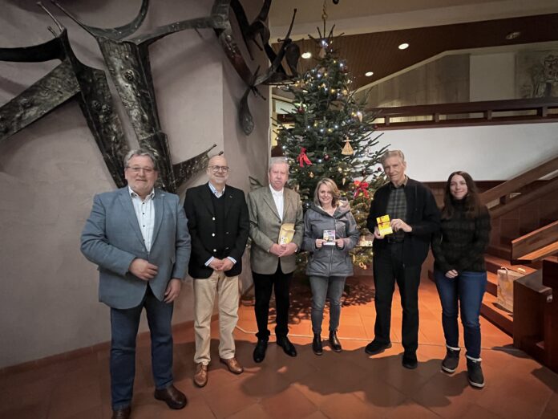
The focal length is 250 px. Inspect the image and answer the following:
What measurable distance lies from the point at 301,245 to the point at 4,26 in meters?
2.90

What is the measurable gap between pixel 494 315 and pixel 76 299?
4.22 metres

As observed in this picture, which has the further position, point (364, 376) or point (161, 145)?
point (161, 145)

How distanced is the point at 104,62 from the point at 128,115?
0.51 meters

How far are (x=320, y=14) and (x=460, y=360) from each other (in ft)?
18.4

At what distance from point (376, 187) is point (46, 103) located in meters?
3.44

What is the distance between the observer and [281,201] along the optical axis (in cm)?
214

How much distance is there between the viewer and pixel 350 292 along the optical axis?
3.79 meters

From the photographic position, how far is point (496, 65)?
617cm

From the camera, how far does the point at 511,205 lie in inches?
157

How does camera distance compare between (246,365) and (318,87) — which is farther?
(318,87)

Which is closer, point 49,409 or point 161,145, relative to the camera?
point 49,409

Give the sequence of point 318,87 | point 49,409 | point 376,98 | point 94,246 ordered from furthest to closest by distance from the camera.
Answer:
1. point 376,98
2. point 318,87
3. point 49,409
4. point 94,246

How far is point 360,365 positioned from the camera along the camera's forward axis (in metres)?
2.11

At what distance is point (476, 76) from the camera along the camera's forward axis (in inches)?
246

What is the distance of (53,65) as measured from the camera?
212 cm

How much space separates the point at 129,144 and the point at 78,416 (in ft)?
6.87

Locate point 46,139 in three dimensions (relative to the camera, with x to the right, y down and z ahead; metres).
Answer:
(-1.95, -0.59, 2.13)

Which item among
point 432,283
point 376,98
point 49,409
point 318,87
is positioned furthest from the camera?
point 376,98

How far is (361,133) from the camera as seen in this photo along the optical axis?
10.8 feet

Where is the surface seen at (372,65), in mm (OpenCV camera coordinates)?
(2482, -3824, 6762)

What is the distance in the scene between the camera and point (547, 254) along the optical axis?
2164 mm

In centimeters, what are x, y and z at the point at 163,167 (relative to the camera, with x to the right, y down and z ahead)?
(-110, -40, 244)
